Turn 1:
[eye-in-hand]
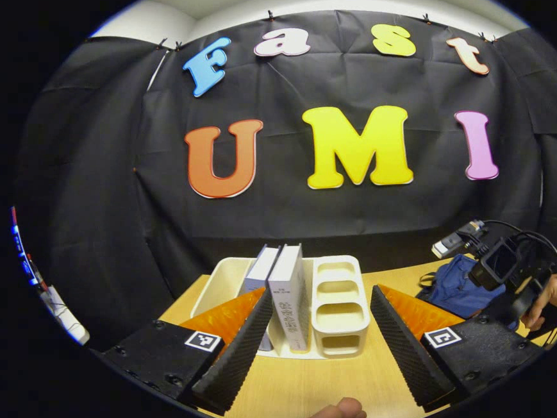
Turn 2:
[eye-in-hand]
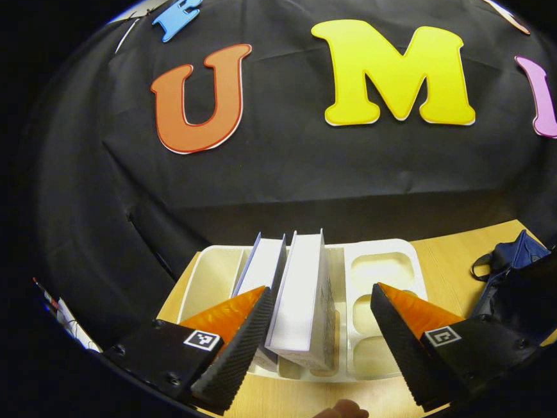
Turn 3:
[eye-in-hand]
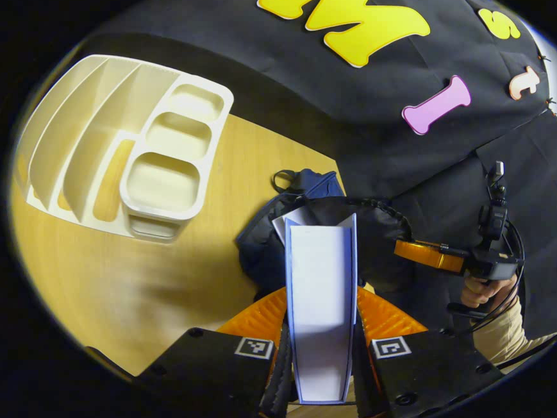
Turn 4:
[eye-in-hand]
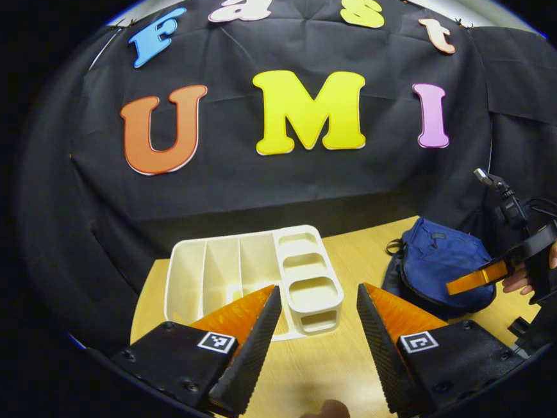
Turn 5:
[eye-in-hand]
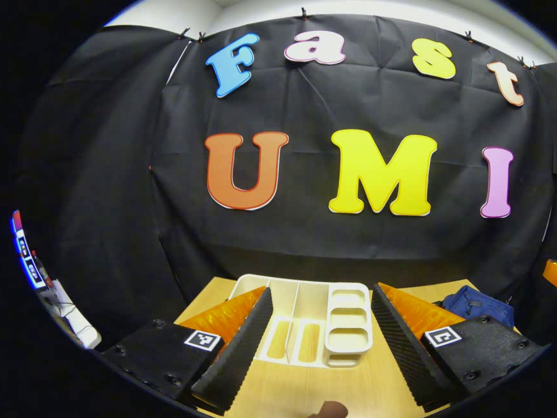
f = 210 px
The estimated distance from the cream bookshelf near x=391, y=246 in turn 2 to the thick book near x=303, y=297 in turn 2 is 157 mm.
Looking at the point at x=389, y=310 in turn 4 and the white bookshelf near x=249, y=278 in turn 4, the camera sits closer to the point at x=389, y=310 in turn 4.
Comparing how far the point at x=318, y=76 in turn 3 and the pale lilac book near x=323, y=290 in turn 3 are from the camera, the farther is the point at x=318, y=76 in turn 3.
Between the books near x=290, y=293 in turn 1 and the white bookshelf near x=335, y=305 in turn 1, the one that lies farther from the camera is the white bookshelf.
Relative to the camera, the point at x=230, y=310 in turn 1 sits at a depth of 111 mm.
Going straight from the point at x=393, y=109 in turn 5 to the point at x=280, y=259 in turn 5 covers 660 mm.
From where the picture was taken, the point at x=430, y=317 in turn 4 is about 69 mm away.
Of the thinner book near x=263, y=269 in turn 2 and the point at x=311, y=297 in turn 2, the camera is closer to the point at x=311, y=297 in turn 2.
